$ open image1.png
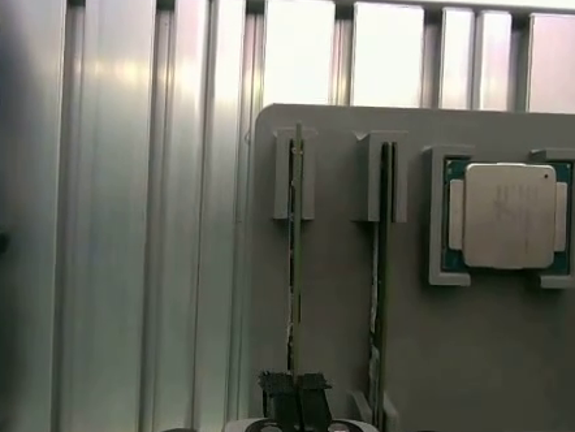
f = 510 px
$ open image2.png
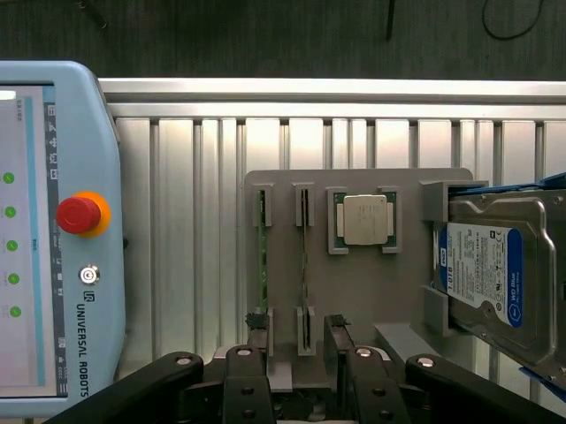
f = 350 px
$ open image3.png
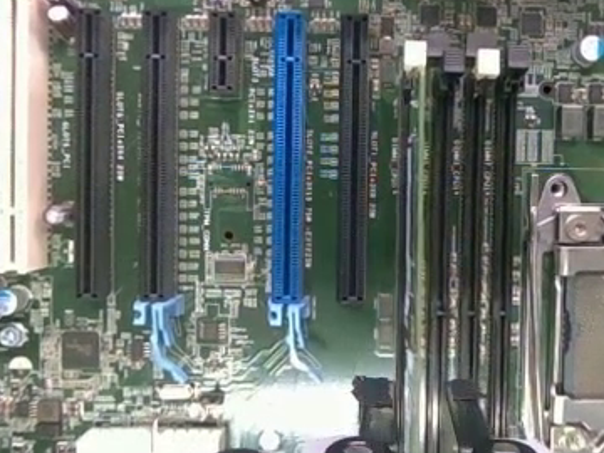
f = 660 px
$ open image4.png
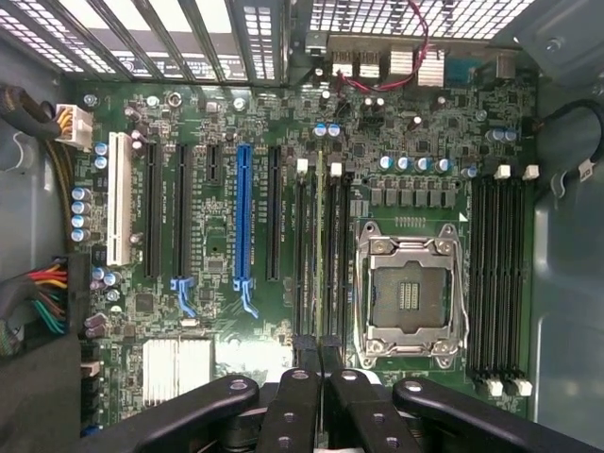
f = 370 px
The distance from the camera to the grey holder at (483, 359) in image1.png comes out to 0.225 m.
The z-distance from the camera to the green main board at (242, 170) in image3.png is 0.219 m.
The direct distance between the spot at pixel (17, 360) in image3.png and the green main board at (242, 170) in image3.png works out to 0.095 m.
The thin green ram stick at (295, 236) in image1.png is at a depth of 0.208 m.
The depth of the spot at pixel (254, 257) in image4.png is 0.259 m.
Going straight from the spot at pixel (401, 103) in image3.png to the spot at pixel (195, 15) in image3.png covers 0.072 m.
